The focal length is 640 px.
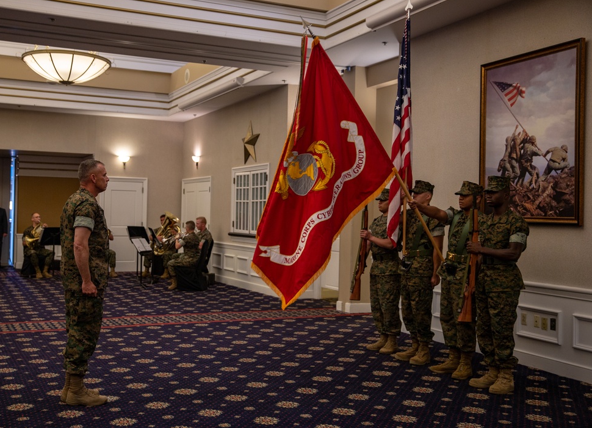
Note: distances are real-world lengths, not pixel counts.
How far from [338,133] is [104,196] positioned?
1152 cm

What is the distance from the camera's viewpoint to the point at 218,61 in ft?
31.3

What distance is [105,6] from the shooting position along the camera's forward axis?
24.6 ft

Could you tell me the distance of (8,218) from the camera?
1636 cm

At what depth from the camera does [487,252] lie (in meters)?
5.10

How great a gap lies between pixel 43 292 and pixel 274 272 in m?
7.81

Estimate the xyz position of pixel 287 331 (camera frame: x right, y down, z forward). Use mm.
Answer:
(-106, 1409, 7640)

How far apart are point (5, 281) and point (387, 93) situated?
8.44 metres

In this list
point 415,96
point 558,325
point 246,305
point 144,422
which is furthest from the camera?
point 246,305

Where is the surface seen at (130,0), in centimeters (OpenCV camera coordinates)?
(-198, -255, 764)

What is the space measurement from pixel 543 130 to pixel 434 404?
2.80 m

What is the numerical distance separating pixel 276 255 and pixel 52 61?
25.7ft

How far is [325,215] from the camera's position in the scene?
4.52 m

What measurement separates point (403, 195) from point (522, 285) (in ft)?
4.26

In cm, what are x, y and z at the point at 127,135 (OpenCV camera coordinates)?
(-406, -189, 1534)

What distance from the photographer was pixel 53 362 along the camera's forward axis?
5806 millimetres

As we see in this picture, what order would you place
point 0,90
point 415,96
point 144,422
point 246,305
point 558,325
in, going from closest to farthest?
point 144,422
point 558,325
point 415,96
point 246,305
point 0,90

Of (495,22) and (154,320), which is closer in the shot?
(495,22)

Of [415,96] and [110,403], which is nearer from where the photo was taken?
[110,403]

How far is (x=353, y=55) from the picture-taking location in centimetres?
881

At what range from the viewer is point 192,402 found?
4.66 m

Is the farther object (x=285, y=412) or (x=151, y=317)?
(x=151, y=317)

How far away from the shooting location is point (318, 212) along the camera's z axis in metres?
4.52
